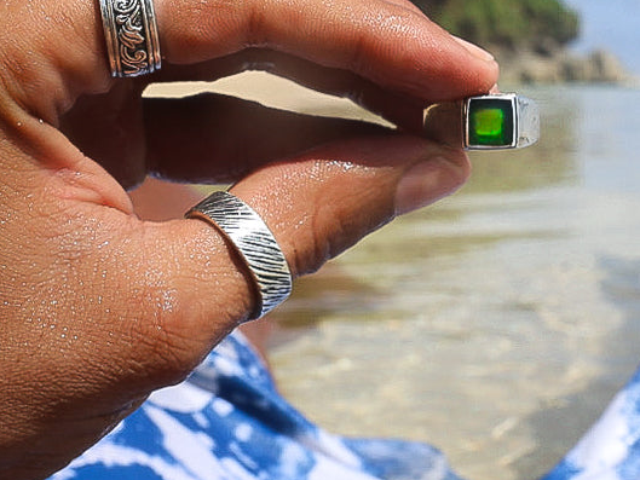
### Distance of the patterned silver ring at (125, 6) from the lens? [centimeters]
25.5 cm

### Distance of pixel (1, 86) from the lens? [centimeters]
25.4 cm

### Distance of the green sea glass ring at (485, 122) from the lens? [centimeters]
27.9 cm

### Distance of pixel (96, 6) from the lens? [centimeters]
25.6 cm

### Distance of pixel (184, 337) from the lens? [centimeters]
26.1 cm

